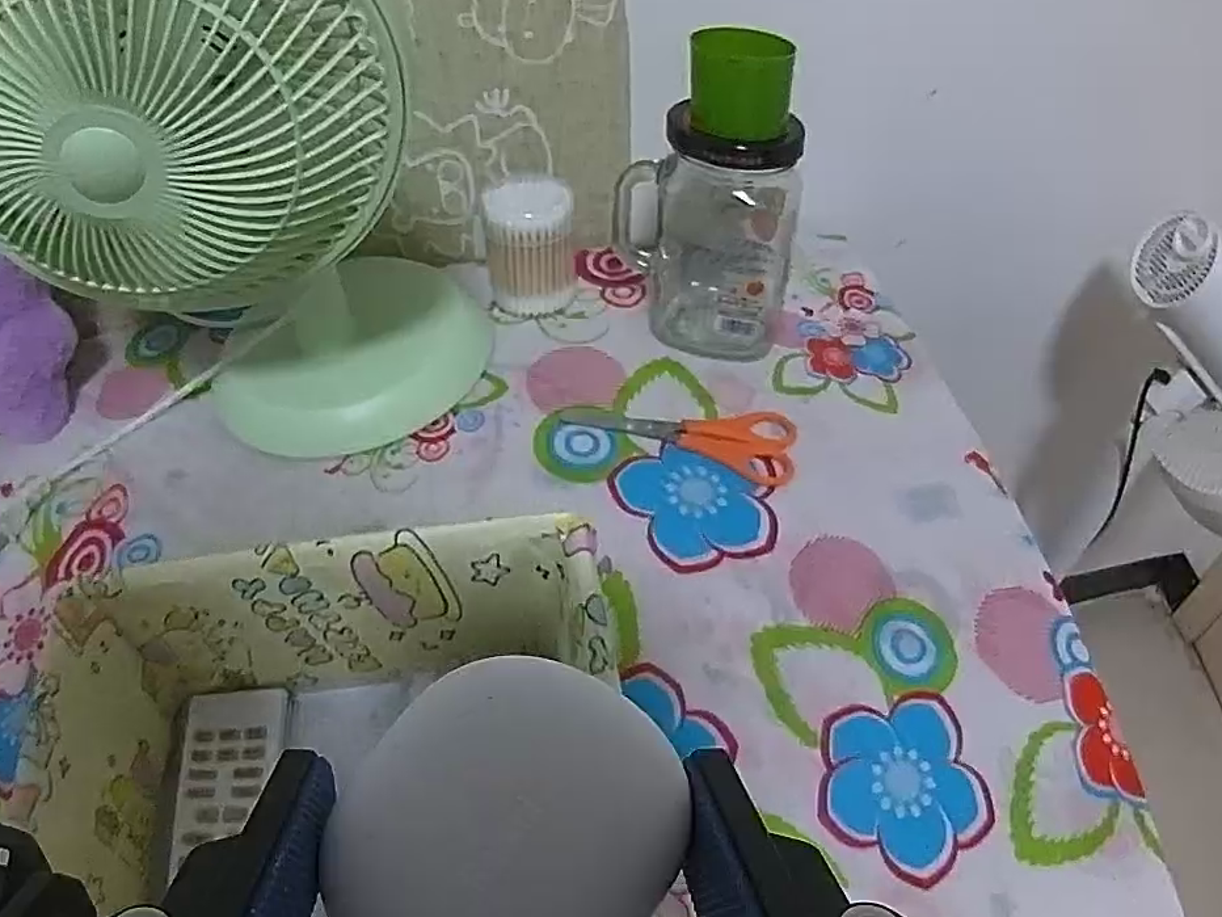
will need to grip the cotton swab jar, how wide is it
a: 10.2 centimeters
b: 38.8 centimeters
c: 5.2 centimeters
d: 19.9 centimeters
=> c
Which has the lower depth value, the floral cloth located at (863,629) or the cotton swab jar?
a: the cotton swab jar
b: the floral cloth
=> b
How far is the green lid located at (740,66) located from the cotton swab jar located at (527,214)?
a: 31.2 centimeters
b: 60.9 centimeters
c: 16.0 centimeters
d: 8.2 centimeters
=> c
